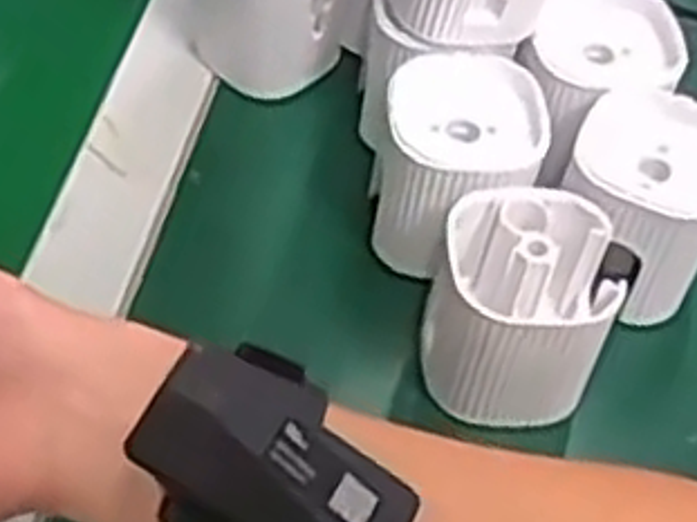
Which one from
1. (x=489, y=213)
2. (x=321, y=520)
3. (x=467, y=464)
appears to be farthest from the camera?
(x=489, y=213)

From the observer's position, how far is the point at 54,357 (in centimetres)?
36.1

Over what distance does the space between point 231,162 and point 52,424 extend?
0.684 ft

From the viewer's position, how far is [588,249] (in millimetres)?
470

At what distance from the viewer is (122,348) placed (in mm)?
369

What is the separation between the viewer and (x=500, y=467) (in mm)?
385

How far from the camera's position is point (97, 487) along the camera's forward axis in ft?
1.16

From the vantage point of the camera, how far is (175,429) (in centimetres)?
32.1

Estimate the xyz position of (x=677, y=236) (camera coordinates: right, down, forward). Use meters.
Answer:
(0.110, -0.008, 0.477)

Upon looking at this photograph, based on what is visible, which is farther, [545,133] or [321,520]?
[545,133]

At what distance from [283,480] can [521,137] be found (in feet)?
0.69

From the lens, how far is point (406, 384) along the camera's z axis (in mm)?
498

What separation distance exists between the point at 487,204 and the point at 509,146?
1.36 inches

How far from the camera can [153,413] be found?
0.32m

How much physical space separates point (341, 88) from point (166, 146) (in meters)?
0.08

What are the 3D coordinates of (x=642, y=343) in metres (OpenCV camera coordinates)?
(0.104, 0.030, 0.504)

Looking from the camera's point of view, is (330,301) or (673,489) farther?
(330,301)

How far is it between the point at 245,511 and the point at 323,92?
282 mm

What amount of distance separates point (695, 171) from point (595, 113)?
0.04 meters

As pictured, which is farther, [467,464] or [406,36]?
[406,36]

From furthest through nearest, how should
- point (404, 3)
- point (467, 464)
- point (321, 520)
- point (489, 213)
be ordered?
1. point (404, 3)
2. point (489, 213)
3. point (467, 464)
4. point (321, 520)

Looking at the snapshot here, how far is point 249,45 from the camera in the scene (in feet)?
1.81

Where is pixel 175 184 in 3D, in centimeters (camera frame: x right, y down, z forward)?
(-6.9, -3.0, 54.0)
